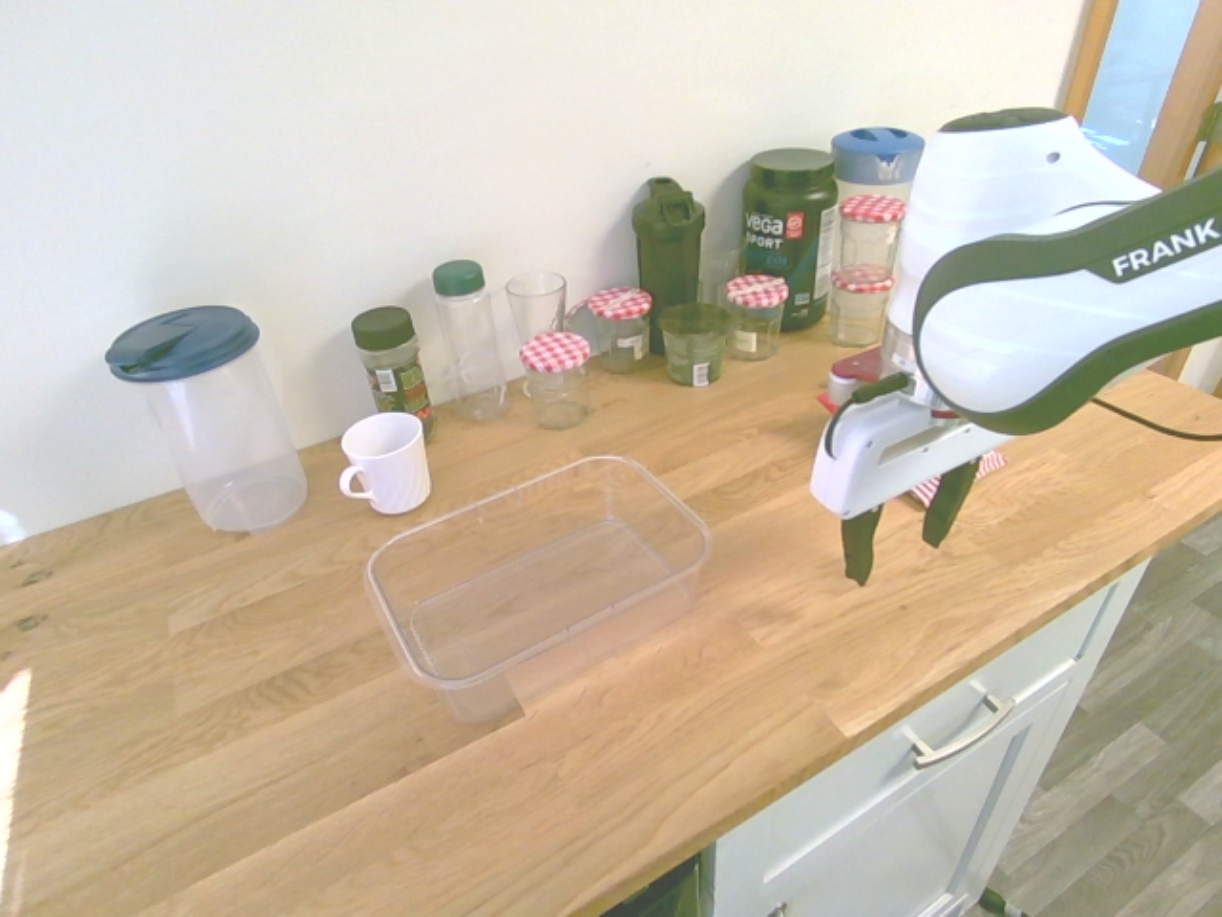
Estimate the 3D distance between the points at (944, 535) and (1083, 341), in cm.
33.7
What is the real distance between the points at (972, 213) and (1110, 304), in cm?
13.8
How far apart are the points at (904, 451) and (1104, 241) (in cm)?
23.2
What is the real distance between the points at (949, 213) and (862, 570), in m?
0.284
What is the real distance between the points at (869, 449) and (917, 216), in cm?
15.0
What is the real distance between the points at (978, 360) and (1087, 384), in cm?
4.7
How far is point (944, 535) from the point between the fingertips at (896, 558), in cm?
4.5
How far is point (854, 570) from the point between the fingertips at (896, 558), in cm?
4.9
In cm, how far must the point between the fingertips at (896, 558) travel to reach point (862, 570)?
5.3
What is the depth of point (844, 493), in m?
0.524
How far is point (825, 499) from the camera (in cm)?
53.9
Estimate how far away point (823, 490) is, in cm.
53.8
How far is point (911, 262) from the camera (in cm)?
48.0
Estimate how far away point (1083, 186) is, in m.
0.409
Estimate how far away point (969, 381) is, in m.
0.376
